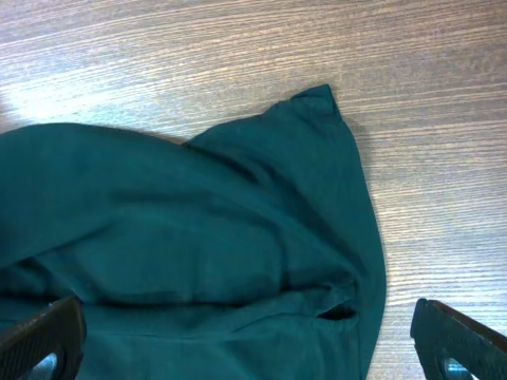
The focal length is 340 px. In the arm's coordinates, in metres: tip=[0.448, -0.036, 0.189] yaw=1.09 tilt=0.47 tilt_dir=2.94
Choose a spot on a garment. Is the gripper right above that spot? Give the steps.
Garment: at (208, 239)
Spot straight below the gripper: (288, 235)
Gap right in the image ≈ -0.070 m
Gap up in the image ≈ -0.005 m
Image right, in the arm's axes = (cos(yaw), sin(yaw)) = (cos(1.09), sin(1.09)) = (0.462, 0.887)
Image up, in the arm's axes = (-sin(yaw), cos(yaw)) = (-0.887, 0.462)
Move = gap right × image right + gap up × image up = -0.070 × (0.462, 0.887) + (-0.005) × (-0.887, 0.462) = (-0.028, -0.064) m
Target = tip + move = (0.448, -0.036) + (-0.028, -0.064) = (0.420, -0.100) m
Distance to move = √((-0.028)² + (-0.064)²) = 0.070 m
Lined up (within 0.02 m)? 0.070 ≥ 0.02, so no
